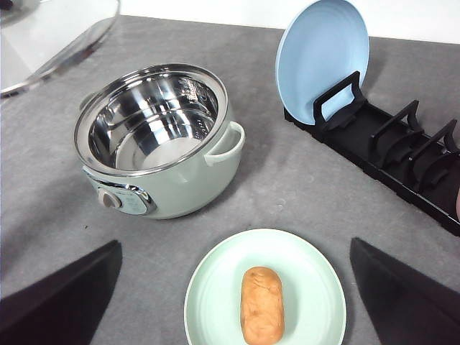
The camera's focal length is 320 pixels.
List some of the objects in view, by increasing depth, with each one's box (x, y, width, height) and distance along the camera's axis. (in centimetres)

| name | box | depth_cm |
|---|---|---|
| brown bread roll | [241, 267, 44, 78] | 36.5 |
| light green plate | [184, 229, 162, 116] | 41.1 |
| black dish rack | [285, 71, 175, 165] | 47.8 |
| light blue plate | [275, 0, 94, 125] | 54.9 |
| light green electric pot | [74, 64, 171, 154] | 59.5 |

